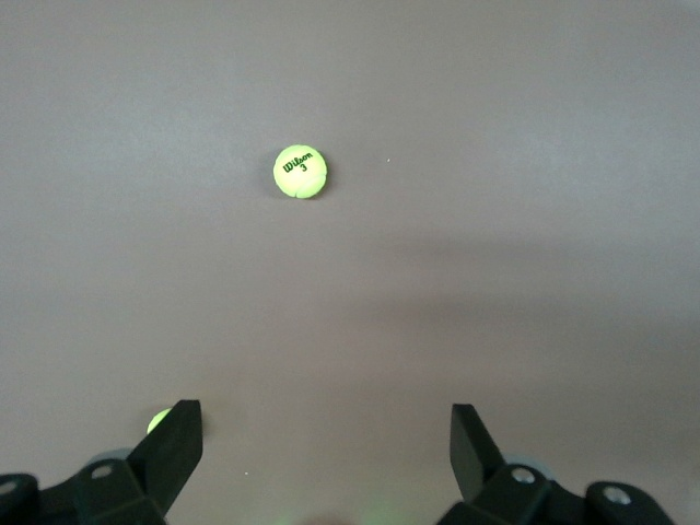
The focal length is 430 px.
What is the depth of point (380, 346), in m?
0.641
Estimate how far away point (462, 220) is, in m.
0.615
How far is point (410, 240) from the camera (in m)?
0.616
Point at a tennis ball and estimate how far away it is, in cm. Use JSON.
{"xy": [300, 170], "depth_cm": 52.9}
